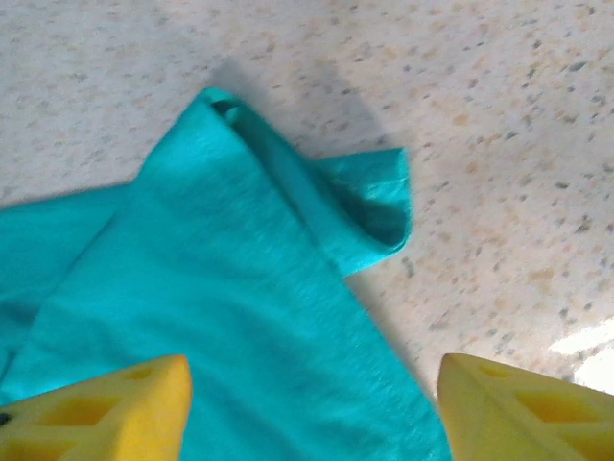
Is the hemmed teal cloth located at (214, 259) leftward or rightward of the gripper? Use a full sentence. Relative to the end effector, the hemmed teal cloth falls on the left.
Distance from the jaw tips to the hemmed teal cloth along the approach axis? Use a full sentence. Looking down the gripper's axis, the fingertips are behind the hemmed teal cloth by 0.073m.
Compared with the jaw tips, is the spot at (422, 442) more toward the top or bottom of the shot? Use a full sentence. The spot at (422, 442) is nearer the bottom of the shot than the jaw tips.
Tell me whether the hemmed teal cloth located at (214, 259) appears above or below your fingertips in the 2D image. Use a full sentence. The hemmed teal cloth located at (214, 259) appears above the fingertips in the 2D image.
